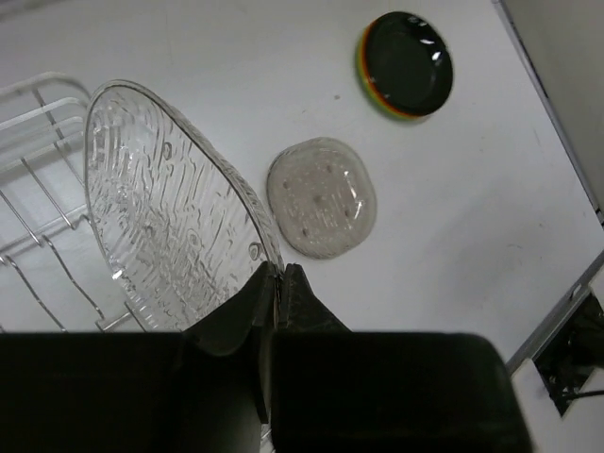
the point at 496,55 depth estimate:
61.7 centimetres
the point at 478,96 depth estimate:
59.2 centimetres
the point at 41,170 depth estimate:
35.0 centimetres
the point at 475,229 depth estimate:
56.6 centimetres
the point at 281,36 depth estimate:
46.3 centimetres
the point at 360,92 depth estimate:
50.3 centimetres
